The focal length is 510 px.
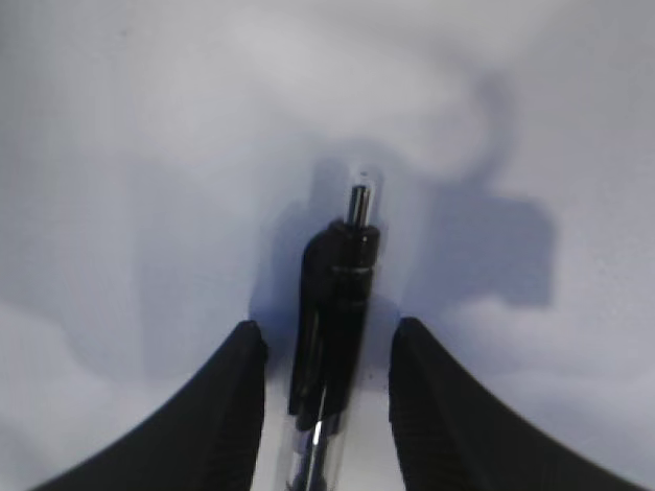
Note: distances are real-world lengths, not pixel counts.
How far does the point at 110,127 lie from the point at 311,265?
54 millimetres

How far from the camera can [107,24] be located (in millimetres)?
106

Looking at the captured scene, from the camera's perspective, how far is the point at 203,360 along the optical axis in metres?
0.13

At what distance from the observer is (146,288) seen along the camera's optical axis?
0.403ft

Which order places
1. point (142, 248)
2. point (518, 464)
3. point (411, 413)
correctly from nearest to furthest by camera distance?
point (518, 464), point (411, 413), point (142, 248)

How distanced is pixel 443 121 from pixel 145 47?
0.212 feet

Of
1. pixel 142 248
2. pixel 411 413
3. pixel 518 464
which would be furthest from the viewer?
pixel 142 248

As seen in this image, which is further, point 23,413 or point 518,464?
point 23,413

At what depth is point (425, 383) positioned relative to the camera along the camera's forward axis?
8.9 centimetres

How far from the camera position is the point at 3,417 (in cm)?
13.6

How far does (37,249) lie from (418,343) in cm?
9.0

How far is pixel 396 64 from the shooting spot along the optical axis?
0.10 meters

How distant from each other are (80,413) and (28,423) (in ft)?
0.05

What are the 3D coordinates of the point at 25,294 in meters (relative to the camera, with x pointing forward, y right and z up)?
(0.125, -0.073, -0.012)

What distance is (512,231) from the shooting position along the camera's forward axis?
11.4cm

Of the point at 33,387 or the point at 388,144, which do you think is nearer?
the point at 388,144

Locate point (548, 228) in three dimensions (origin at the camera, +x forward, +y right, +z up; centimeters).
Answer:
(11.3, 4.9, 0.4)

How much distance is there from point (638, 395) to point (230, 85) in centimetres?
11.8

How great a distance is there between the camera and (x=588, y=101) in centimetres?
10.5

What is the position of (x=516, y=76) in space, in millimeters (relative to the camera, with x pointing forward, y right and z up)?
(104, 39, 35)

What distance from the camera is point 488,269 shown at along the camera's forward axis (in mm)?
116

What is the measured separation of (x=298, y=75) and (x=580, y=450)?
0.11 m

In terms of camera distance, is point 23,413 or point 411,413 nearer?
point 411,413
